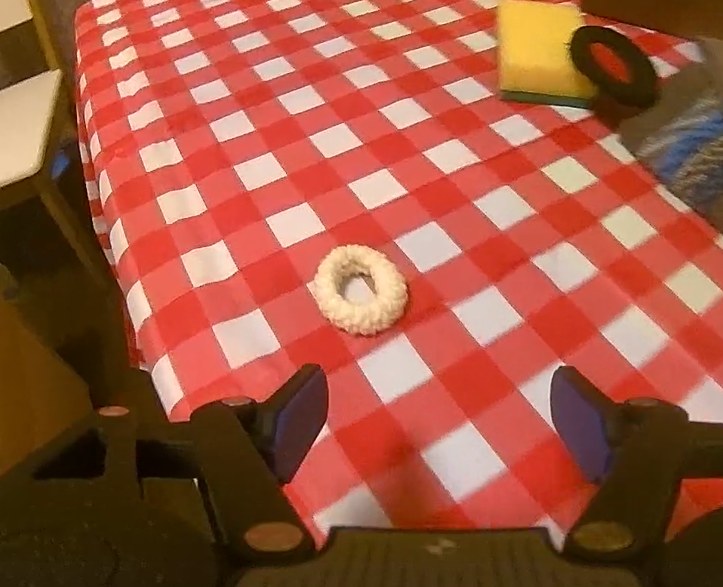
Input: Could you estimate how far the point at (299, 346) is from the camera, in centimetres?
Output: about 27.1 cm
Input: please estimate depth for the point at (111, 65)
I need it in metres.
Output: about 0.440 m
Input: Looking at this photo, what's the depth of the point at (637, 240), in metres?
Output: about 0.294 m
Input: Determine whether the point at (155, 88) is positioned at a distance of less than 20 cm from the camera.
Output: nope
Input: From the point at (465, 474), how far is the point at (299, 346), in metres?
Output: about 0.099 m
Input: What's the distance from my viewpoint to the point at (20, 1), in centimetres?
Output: about 94.0 cm
